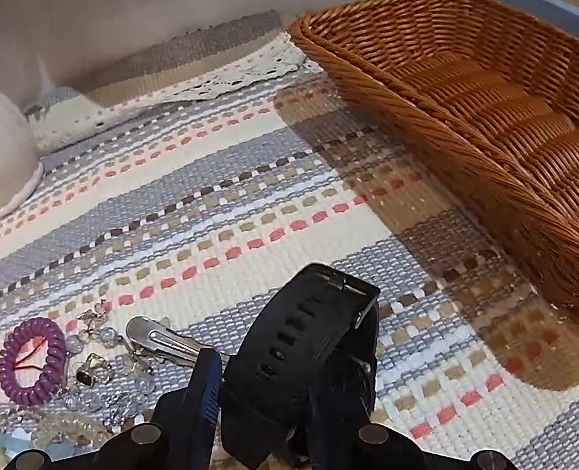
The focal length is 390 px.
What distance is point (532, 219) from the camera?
119 millimetres

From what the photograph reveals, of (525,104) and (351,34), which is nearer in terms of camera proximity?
(525,104)

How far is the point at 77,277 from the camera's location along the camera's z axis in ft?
0.693

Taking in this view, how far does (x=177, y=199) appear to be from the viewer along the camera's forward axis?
242 millimetres

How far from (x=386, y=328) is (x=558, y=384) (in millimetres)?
86

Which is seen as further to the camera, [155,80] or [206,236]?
[155,80]

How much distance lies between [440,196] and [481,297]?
0.068 meters

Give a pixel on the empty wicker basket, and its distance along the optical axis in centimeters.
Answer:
[554, 180], 18.1 centimeters

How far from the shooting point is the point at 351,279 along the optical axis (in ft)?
0.384

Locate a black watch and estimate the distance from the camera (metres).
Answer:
(303, 363), 0.103 metres

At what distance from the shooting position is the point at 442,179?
0.684 ft

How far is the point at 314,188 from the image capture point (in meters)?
0.229

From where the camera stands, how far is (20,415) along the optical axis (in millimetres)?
154

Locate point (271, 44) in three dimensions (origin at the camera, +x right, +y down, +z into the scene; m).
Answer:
(-0.015, -0.183, 0.341)

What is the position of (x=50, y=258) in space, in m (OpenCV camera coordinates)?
(-0.160, 0.014, 0.227)

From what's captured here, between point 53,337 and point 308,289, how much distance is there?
0.148 m

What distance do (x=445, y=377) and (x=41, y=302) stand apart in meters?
0.227

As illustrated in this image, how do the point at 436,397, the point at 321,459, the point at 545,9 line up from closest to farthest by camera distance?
the point at 321,459 < the point at 436,397 < the point at 545,9

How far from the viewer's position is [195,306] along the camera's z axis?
0.614 ft
